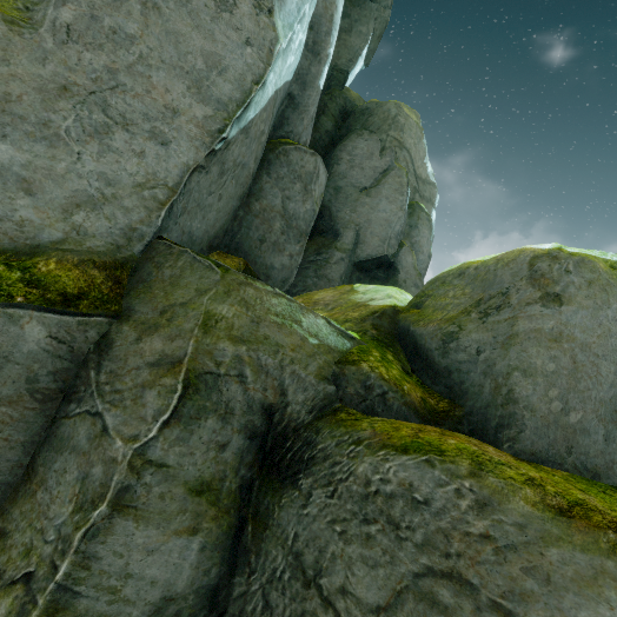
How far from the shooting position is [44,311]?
11.6ft

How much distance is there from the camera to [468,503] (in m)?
2.89

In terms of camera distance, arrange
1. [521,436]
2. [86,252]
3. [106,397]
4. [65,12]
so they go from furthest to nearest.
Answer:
[65,12]
[86,252]
[521,436]
[106,397]

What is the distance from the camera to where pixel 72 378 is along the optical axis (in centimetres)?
368

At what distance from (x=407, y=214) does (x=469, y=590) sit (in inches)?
403

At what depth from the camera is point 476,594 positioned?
2.61 m

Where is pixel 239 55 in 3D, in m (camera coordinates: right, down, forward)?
(-1.02, -3.71, 5.83)

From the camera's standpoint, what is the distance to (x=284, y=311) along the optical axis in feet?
14.2

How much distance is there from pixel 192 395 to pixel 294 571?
6.17 feet

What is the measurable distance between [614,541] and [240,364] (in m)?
3.18

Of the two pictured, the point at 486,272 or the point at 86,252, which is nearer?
the point at 86,252

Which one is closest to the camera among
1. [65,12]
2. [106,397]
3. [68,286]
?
[106,397]

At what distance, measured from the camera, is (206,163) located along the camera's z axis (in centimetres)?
557

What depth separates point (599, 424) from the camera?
381 centimetres

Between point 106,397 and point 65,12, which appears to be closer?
point 106,397

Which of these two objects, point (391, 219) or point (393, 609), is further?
point (391, 219)

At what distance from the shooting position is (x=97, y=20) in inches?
196

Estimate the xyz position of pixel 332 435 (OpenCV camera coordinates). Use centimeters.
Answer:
(23, 124, 360)

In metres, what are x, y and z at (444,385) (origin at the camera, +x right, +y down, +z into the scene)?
(1.64, 0.94, 4.52)

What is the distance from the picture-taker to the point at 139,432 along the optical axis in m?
3.00

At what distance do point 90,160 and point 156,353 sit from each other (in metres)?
2.87

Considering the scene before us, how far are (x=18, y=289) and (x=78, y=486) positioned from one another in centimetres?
197

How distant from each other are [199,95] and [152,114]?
0.73 metres
